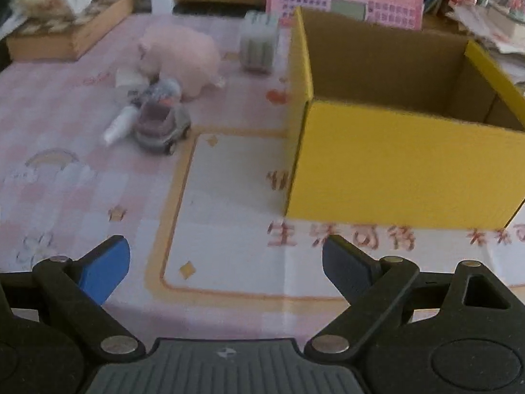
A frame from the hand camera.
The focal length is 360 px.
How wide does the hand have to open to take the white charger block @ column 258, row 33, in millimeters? That'd be about 50 mm.
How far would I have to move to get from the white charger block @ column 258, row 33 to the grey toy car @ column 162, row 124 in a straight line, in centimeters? Roughly 19.6 cm.
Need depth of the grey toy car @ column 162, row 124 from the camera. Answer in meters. Roughly 0.343 m.
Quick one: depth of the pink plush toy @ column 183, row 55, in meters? Close to 0.409 m.
